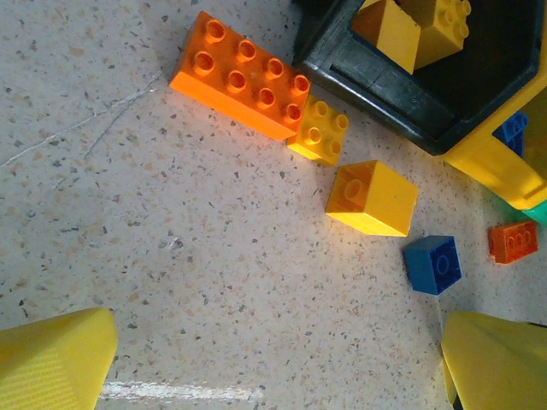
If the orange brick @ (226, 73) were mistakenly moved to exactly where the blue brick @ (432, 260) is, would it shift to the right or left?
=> right
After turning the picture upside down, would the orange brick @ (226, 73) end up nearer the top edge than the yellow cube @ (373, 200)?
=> no
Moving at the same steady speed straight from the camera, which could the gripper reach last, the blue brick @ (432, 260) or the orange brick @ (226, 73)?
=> the blue brick
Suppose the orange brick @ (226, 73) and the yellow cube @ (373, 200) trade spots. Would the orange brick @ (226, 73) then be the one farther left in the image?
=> no
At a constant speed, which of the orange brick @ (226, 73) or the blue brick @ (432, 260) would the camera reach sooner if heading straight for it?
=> the orange brick
